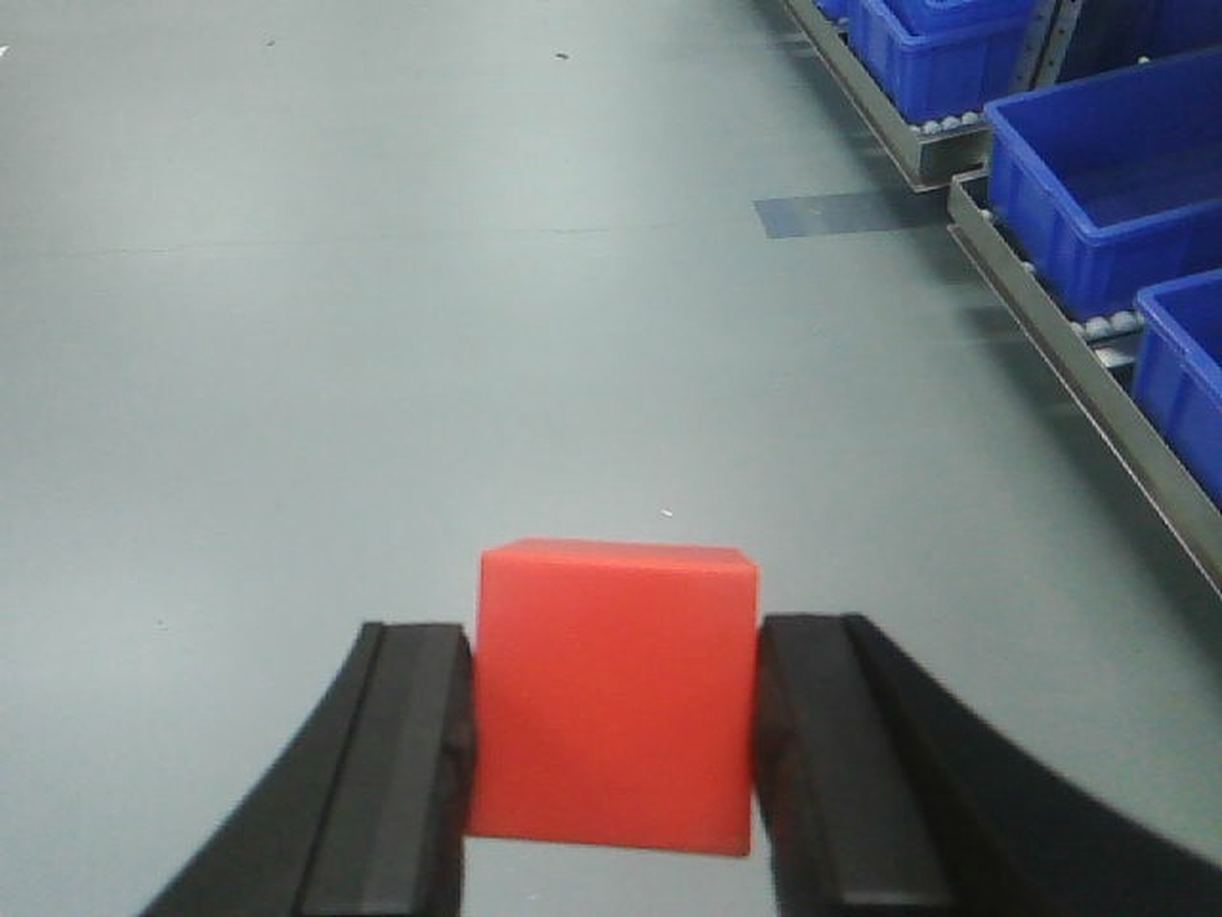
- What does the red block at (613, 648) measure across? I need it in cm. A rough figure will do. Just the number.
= 3
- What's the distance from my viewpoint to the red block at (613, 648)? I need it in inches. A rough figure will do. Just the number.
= 5
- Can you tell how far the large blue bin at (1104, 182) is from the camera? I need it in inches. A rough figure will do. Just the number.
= 73
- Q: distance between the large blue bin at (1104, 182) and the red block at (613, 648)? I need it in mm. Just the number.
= 2039
